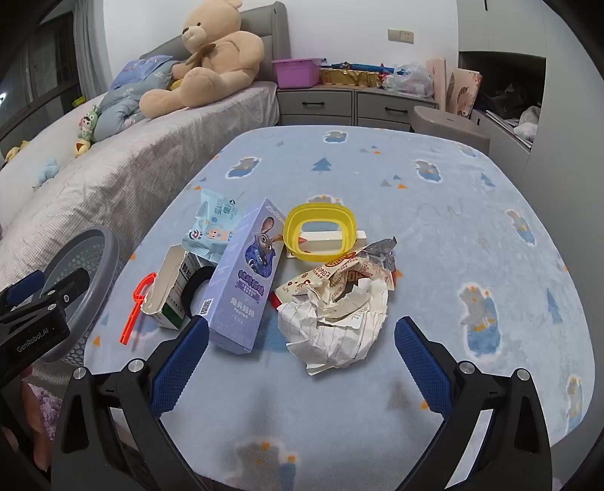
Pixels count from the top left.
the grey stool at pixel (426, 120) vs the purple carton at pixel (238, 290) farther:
grey stool
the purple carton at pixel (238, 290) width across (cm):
5
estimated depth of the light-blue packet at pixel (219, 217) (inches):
10
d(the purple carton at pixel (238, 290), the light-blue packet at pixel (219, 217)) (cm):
11
